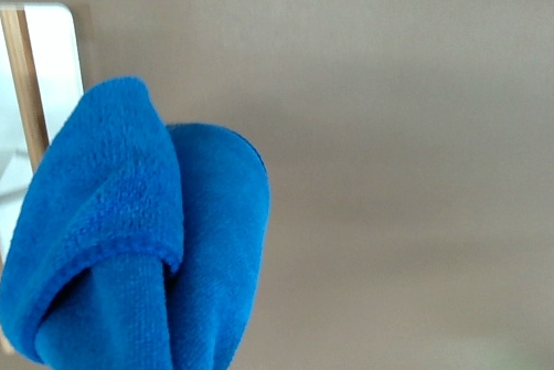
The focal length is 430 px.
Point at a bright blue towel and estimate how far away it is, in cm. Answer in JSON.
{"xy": [139, 326], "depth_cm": 10.7}
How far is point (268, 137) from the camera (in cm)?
45.2
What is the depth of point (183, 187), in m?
0.150
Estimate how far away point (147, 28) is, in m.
0.378
